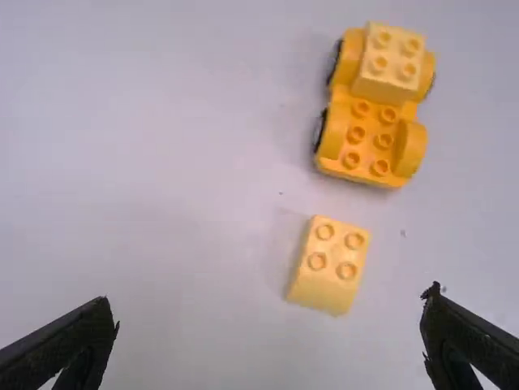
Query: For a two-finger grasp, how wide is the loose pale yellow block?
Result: 0.034m
